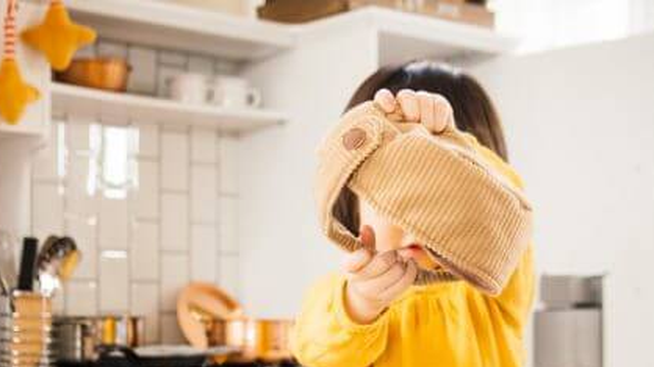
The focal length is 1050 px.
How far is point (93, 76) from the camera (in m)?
2.359
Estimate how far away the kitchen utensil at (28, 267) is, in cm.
214.3
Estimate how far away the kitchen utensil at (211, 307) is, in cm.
263.5
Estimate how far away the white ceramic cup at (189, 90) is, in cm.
250.2
